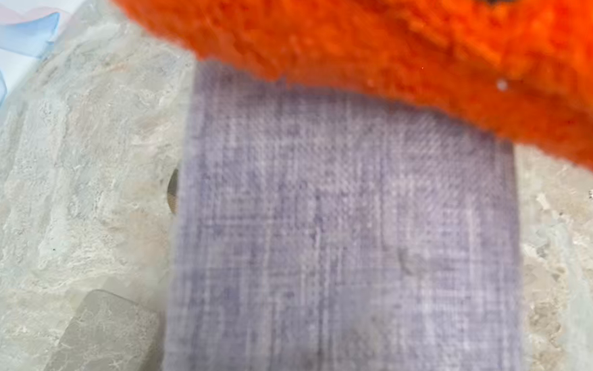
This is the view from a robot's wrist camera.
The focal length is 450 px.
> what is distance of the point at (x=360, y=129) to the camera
about 7.3 centimeters
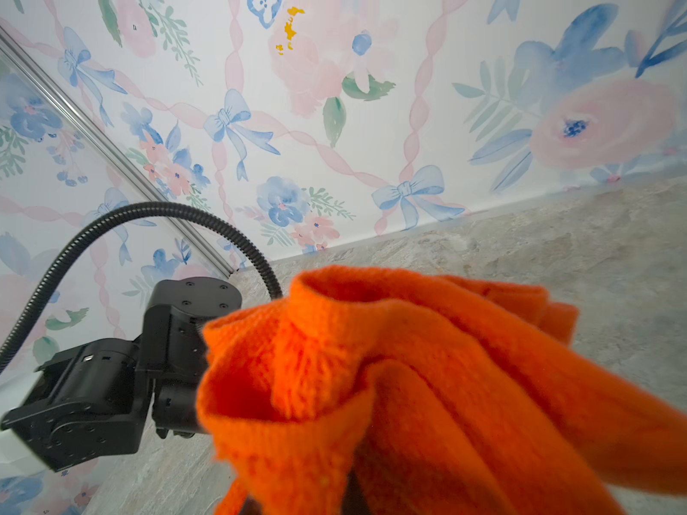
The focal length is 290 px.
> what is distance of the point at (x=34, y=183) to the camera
about 59.8 centimeters
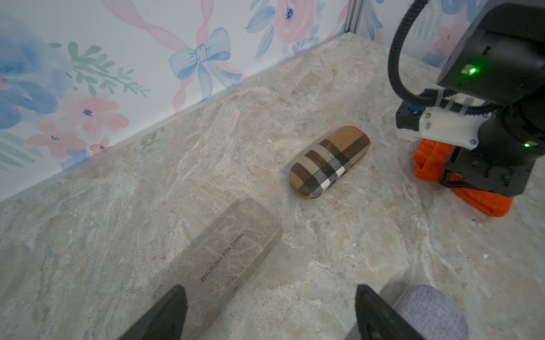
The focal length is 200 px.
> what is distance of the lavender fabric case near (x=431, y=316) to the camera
about 20.2 centimeters
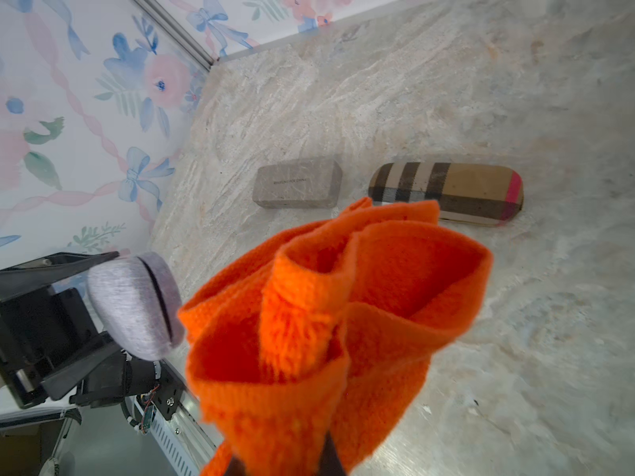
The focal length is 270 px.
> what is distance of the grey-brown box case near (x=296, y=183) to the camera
about 43.9 centimeters
